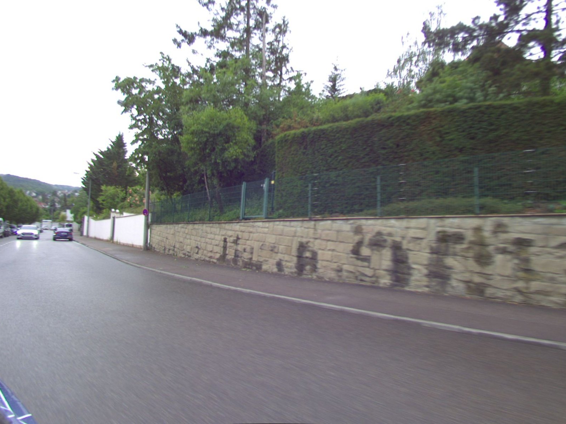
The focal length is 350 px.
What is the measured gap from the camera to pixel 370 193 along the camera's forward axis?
384 inches

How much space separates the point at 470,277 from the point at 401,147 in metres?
3.54

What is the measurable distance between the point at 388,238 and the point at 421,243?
2.56 feet

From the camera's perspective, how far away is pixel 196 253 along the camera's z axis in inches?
595

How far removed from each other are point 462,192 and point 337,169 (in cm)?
341

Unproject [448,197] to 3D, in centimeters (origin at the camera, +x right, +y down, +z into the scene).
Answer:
(397, -34, 856)

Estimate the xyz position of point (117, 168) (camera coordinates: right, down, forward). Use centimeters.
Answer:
(-2422, -617, 5118)

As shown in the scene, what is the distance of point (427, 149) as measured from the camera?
28.9 feet

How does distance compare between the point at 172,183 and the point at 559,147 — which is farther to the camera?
the point at 172,183

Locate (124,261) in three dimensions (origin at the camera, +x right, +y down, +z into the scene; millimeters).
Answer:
(-6809, 2074, 14981)

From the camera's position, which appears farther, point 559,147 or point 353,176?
point 353,176

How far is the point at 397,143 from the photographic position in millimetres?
9341

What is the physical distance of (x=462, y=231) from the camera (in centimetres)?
774

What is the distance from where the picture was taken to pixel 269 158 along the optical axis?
15.3m

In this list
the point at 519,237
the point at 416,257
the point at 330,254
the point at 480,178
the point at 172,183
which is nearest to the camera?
the point at 519,237

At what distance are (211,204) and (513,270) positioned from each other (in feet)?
40.8

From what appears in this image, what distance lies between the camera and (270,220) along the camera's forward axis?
11498mm

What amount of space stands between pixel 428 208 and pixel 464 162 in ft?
4.39

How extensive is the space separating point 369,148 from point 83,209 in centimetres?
6449

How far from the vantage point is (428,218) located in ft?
26.9

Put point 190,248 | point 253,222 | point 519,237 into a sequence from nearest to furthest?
1. point 519,237
2. point 253,222
3. point 190,248

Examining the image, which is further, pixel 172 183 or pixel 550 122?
pixel 172 183

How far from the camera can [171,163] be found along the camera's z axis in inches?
775
